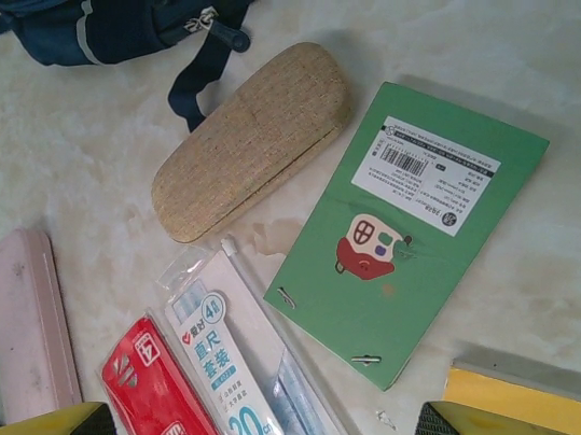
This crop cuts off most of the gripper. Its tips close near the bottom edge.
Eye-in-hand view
The red packet at (173,420) within 57 cm of the fingers' ends? (Y/N)
Y.

Q: lateral offset of the bag strap at (201,81) from the end effector's fingertips. (Unit: cm) Tell me briefly.
Approximately 4.6 cm to the left.

Along the approach vector, what's the offset from the TCP to the bag strap at (201,81) (cm)? Tell me briefly.
27.1 cm from the fingertips.

